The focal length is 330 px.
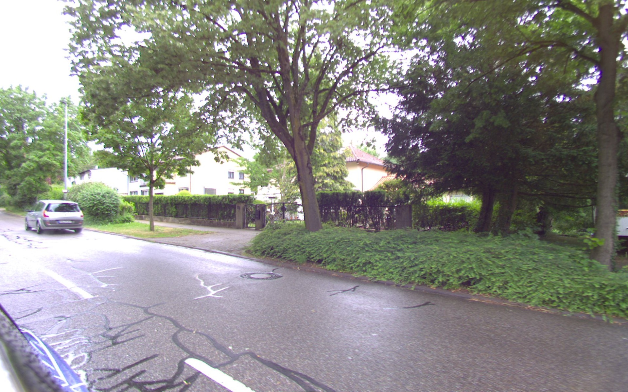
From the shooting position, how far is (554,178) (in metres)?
10.1

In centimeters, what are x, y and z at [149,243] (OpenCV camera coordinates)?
(-635, 190, 1304)

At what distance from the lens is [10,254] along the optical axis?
9.51 m

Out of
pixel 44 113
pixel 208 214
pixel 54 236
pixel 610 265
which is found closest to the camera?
pixel 610 265

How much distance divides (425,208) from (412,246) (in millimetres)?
6493

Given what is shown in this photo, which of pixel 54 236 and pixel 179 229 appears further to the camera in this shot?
pixel 179 229

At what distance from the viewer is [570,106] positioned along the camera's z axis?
935cm

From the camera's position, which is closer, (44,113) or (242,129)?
(242,129)

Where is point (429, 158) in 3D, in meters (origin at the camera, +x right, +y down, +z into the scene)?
(4.03, -1.17, 10.92)

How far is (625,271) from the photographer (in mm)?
5691

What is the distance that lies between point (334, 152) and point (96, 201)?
50.3 feet

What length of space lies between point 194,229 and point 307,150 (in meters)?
11.6

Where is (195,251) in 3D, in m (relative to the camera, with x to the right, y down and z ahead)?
(-3.84, 1.86, 11.02)

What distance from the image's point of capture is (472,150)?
9647 millimetres

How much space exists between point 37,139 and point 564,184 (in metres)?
43.6

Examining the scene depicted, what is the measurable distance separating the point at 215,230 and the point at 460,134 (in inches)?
512

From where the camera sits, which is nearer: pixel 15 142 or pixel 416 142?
pixel 416 142

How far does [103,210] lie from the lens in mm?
20352

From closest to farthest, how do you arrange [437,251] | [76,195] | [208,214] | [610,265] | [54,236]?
1. [610,265]
2. [437,251]
3. [54,236]
4. [208,214]
5. [76,195]

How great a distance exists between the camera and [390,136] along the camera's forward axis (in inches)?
452

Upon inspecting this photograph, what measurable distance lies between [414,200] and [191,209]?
1438 cm

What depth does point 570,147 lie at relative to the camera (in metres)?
9.77

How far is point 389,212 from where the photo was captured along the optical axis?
12.7 m
